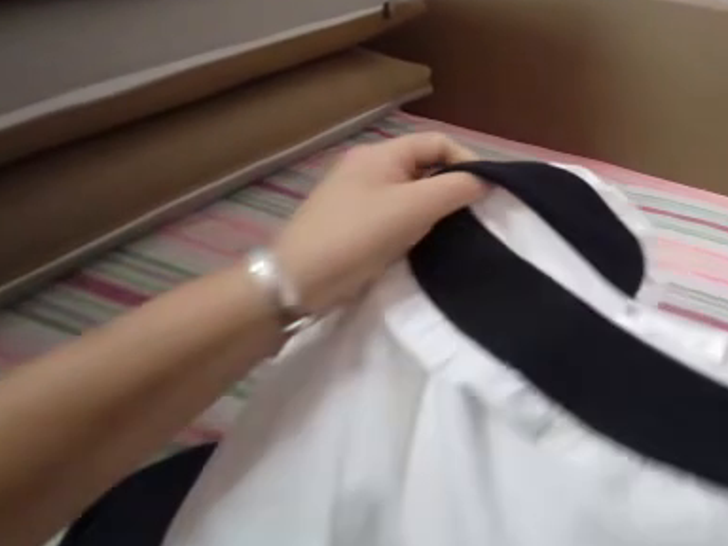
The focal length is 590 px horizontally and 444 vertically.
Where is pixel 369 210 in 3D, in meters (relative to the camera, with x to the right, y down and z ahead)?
(0.002, -0.033, 0.245)

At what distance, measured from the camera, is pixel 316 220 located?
0.252m

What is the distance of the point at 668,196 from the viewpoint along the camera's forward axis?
0.807 meters

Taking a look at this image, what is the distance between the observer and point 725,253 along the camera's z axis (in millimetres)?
652

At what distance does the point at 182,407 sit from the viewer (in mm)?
266

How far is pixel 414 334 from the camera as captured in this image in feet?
0.850

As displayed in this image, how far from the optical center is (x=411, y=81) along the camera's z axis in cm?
88.5

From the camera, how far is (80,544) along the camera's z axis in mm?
531

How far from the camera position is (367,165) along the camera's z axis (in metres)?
0.258

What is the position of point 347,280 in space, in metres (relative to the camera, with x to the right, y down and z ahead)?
(-0.005, 0.003, 0.258)

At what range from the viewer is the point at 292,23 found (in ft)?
2.264
